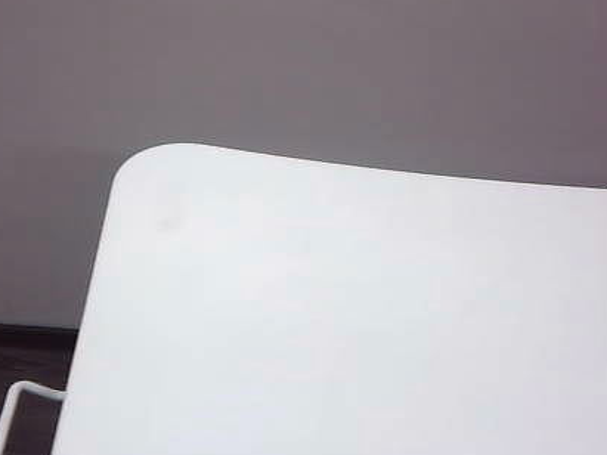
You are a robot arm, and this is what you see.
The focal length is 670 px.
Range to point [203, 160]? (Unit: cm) 45.8 centimeters
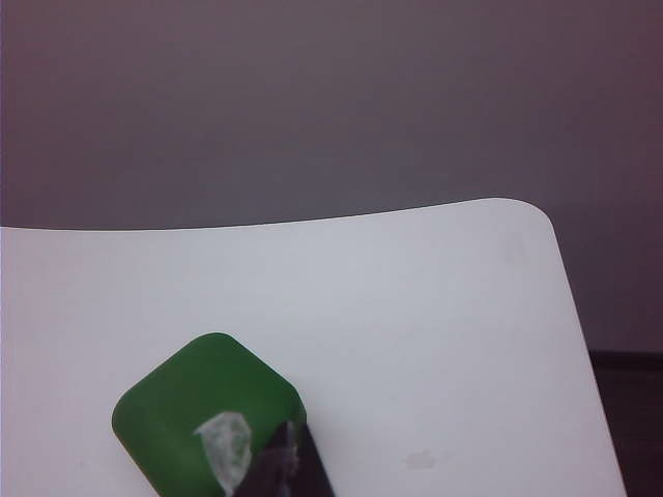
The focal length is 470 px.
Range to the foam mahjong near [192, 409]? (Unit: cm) 26.4 centimeters
